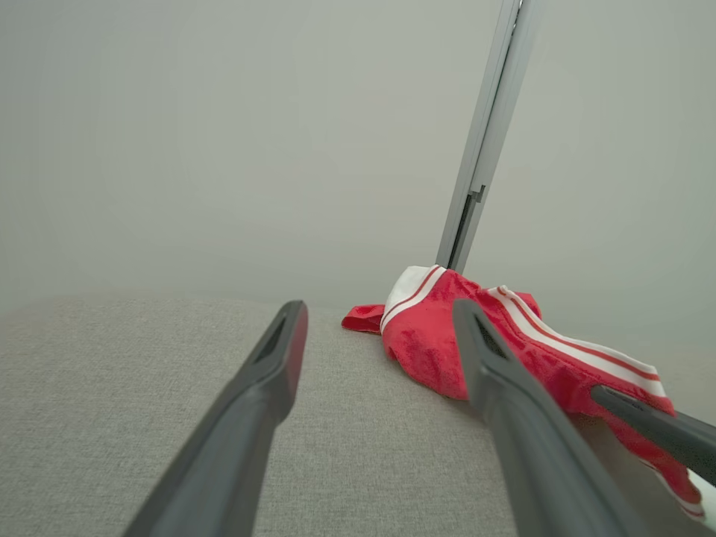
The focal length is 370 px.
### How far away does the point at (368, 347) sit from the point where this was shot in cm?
36.8 cm

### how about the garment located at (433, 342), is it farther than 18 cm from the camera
Yes

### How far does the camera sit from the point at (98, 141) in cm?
64.3 cm

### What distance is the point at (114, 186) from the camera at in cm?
67.2 cm

